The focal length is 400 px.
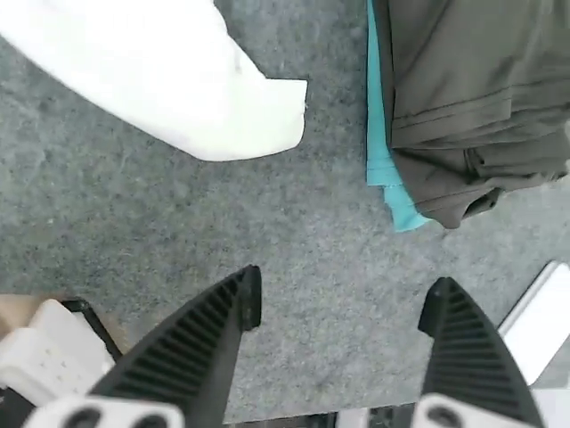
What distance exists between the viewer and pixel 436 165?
0.895 feet

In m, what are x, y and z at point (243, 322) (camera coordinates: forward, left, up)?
(0.120, 0.015, -0.032)

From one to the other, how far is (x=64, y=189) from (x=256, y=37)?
0.145 meters

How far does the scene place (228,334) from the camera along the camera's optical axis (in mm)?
105

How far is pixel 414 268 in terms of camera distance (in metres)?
0.326

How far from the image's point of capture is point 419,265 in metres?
0.327

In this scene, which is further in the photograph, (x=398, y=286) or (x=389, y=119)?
(x=398, y=286)

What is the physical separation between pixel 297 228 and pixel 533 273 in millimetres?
246

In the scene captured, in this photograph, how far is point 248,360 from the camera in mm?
286

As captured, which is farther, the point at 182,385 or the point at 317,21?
the point at 317,21

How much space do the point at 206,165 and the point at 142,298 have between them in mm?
92

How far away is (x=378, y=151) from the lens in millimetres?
278

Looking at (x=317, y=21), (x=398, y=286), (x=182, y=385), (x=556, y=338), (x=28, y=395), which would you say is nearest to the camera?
(x=182, y=385)

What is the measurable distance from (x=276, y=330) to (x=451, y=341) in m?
0.207

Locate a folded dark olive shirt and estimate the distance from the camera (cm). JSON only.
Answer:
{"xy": [472, 81], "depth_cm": 25.7}

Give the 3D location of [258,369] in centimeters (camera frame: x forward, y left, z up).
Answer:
(29.1, 2.5, -11.2)

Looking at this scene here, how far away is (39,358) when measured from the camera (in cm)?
15.7

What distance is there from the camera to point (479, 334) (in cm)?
9.8
